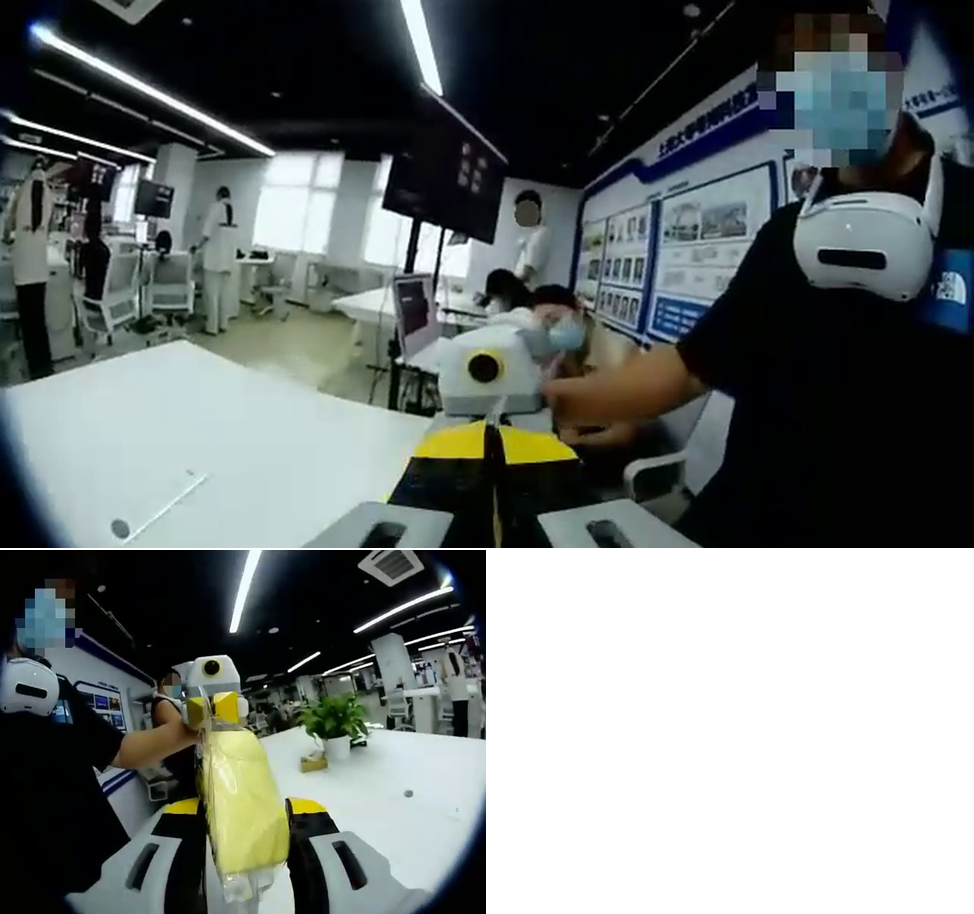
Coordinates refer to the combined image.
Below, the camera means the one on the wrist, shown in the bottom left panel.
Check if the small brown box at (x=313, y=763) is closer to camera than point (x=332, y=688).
yes
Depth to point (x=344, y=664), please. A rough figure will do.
406 cm.
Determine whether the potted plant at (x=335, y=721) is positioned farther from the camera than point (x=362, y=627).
no
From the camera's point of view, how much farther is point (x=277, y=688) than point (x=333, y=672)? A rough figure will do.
About 103 cm.
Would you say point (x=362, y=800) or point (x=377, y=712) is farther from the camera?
The farther one is point (x=377, y=712).
